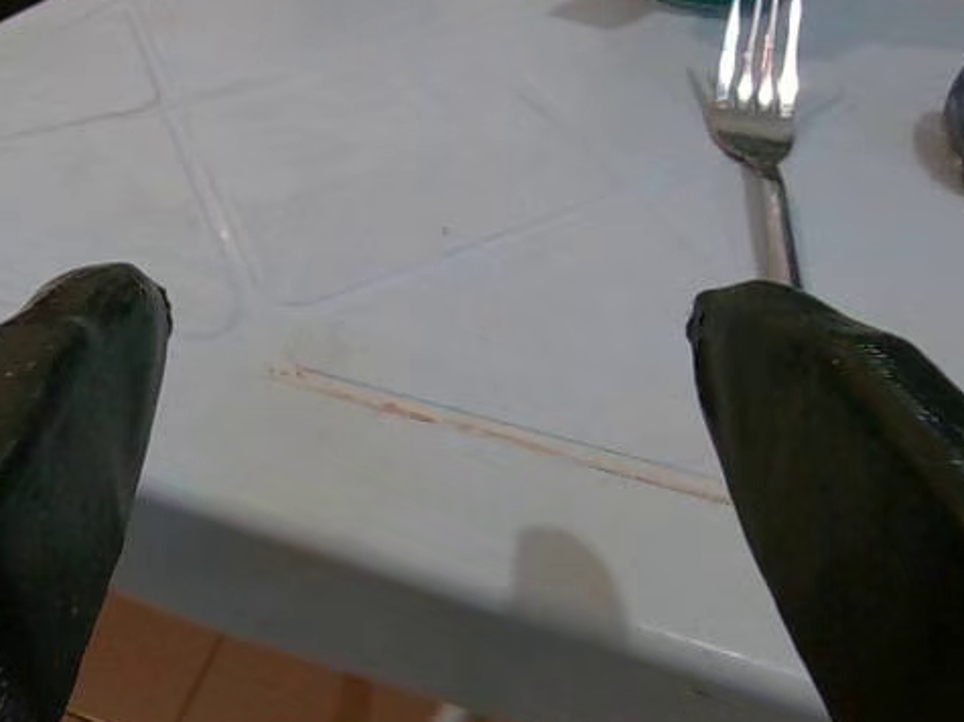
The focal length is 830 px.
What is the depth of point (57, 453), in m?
0.069
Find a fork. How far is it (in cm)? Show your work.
Pixel: (753, 100)
Edge pixels: (713, 136), (792, 136)
Size in pixels = 792 − 713 = 79 px
Real size ≈ 2.3 cm
Distance from the camera = focal length × real size / size in pixels = 830 × 2.3 / 79 = 24.2 cm
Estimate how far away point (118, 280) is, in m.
0.091
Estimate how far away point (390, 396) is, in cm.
16.0
